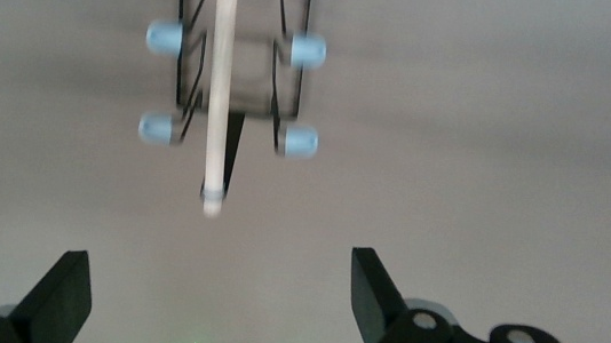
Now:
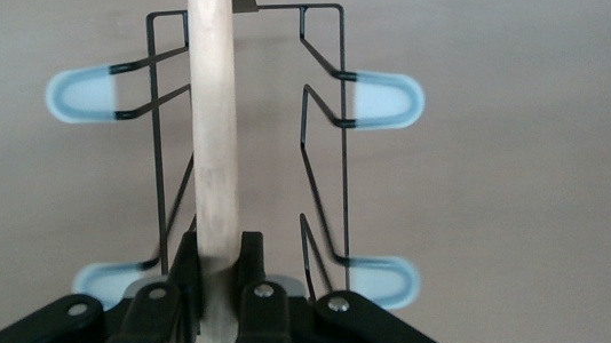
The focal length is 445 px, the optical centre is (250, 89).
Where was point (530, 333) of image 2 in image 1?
[565, 248]
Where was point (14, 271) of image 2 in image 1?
[130, 66]
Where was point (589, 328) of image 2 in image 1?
out of view
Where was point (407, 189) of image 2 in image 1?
[527, 101]
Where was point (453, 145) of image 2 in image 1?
[588, 75]
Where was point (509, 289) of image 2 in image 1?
[567, 210]
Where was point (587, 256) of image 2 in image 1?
out of view
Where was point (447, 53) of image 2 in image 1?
out of view
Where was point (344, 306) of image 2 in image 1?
on the gripper
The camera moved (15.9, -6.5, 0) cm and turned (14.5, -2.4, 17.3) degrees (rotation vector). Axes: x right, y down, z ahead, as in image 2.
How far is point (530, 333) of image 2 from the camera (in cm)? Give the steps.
Match in image 1: (565, 248)
Lens distortion: small
Corrected for the turn = (565, 248) rotated by (-14.5, 2.4, -17.3) degrees = (686, 271)
Parallax in x = 686 - 530 = 156 px
Pixels from centre = 686 - 250 = 436 px
Depth = (focal length × move right - pixels from centre × move ahead) / parallax = (445 × 15.9 - 436 × 0) / 156 = (7075.5 - 0) / 156 = 7075.5 / 156 = 45.4 cm
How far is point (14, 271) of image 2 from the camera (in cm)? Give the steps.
Match in image 1: (130, 66)
Lens distortion: small
Corrected for the turn = (130, 66) rotated by (-14.5, 2.4, -17.3) degrees = (162, 213)
Parallax in x = 162 - 14 = 148 px
Pixels from centre = 162 - 250 = -88 px
Depth = (focal length × move right - pixels from centre × move ahead) / parallax = (445 × 15.9 - (-88) × 0) / 148 = (7075.5 - 0) / 148 = 7075.5 / 148 = 47.8 cm
